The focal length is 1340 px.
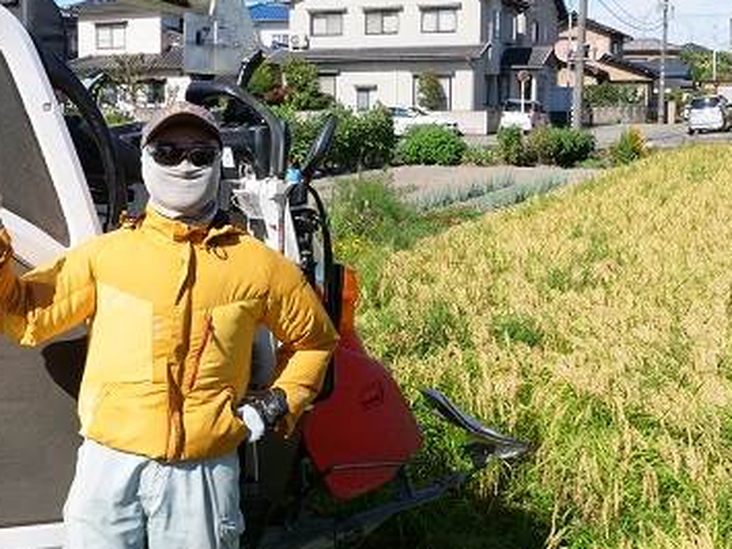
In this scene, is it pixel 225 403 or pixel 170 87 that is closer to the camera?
pixel 225 403

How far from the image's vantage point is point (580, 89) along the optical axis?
46.2 metres

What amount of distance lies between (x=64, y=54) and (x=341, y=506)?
8.70 ft

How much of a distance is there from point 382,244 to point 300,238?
422 inches

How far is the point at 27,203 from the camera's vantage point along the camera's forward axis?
3.77 meters

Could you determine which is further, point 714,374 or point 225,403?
point 714,374

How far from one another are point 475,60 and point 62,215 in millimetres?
54777

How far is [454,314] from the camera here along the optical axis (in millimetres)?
9535

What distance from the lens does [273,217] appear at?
458 cm

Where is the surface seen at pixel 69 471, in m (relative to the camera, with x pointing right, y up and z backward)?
(-0.88, -0.59, -3.93)

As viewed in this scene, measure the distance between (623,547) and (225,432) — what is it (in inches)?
86.1

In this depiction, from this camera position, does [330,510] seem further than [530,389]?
No

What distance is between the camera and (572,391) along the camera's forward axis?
7326mm

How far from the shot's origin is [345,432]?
4952 millimetres

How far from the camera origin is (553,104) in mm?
69881

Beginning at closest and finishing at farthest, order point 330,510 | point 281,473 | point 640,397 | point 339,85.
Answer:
point 281,473 → point 330,510 → point 640,397 → point 339,85

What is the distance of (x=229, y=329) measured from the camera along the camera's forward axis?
3.73m

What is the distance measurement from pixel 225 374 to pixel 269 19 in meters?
71.8

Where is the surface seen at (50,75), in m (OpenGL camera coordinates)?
(-0.95, 0.60, -3.97)

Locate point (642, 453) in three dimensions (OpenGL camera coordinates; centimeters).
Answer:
(127, -83, -640)

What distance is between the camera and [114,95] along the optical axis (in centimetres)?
3395

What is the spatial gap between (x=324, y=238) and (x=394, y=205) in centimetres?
1230

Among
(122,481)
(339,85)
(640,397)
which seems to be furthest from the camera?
(339,85)
